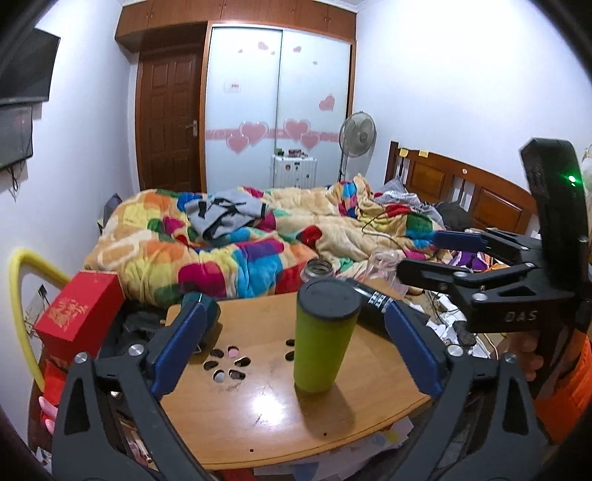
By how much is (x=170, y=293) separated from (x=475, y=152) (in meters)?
1.64

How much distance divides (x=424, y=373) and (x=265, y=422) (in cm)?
26.6

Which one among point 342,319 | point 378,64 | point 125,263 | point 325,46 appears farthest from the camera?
point 325,46

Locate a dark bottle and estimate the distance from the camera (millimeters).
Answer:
(373, 305), 392 millimeters

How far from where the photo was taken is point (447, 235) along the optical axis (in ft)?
0.62

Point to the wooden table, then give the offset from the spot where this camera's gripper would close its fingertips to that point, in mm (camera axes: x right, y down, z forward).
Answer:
[281, 414], offset (-20, 208, 115)

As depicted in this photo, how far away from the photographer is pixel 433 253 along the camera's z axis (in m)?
0.88

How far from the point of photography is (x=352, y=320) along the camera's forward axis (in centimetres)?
20.4

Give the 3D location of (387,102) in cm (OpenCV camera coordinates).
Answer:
(80.6, -121.0, 164.0)

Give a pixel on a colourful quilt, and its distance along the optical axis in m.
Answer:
(228,255), 0.659 m

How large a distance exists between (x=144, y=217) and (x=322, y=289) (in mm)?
981

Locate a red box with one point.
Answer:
[79,312]

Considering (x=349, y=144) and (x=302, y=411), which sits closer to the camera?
(x=302, y=411)

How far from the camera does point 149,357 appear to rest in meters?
0.07

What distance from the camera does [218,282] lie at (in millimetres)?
602

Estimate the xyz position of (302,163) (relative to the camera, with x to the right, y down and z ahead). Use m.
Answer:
(0.053, -0.647, 1.881)

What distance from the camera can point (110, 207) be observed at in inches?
53.66

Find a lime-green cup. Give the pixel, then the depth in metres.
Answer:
(320, 349), 0.216 metres

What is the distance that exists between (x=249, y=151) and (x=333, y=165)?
938 mm

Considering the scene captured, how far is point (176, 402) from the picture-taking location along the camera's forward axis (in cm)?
23.5

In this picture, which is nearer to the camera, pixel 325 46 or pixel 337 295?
pixel 337 295

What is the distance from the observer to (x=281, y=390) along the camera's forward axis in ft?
0.93
